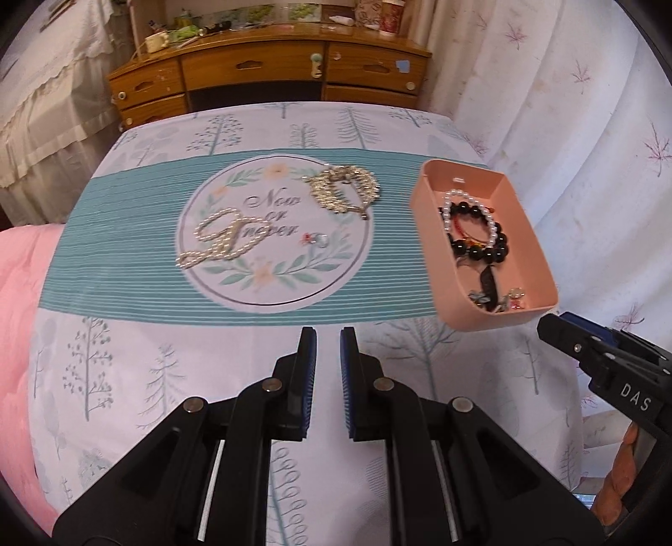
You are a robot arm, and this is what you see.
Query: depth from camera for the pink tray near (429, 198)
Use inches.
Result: ~8.8 inches
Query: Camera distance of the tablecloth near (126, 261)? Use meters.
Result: ~0.212 meters
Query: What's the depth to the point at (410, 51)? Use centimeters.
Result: ~59.7 centimeters
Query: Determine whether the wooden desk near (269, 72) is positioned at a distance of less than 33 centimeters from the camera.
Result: no
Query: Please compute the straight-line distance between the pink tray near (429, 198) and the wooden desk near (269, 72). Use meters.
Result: ~0.774 meters
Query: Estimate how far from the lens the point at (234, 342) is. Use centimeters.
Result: ~18.6 centimeters
